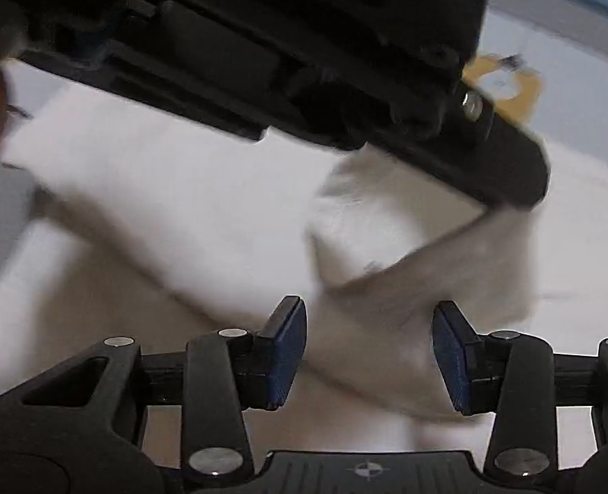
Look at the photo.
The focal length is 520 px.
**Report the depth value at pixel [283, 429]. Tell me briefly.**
The z-distance from the camera to pixel [283, 429] is 22.5 cm.

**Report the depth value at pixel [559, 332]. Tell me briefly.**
The z-distance from the camera to pixel [559, 332] is 24.5 cm.

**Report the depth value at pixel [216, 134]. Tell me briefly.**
The z-distance from the camera to pixel [216, 134] is 33.8 cm.

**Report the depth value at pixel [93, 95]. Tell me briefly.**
The z-distance from the camera to pixel [93, 95] is 36.9 cm.

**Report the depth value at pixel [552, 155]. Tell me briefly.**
The z-distance from the camera to pixel [552, 155] is 31.7 cm.

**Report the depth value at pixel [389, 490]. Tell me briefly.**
The z-distance from the camera to pixel [389, 490] is 5.6 cm.

